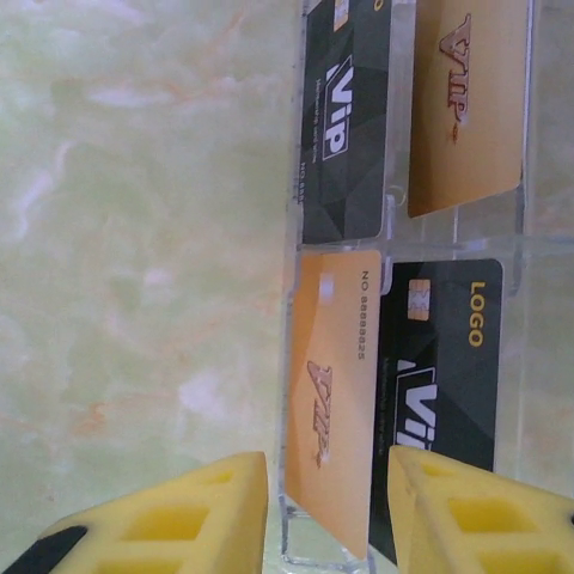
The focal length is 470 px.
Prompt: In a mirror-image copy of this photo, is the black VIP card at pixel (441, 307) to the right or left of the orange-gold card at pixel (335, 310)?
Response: left

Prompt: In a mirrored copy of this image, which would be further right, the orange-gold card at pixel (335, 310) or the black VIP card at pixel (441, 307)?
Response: the orange-gold card

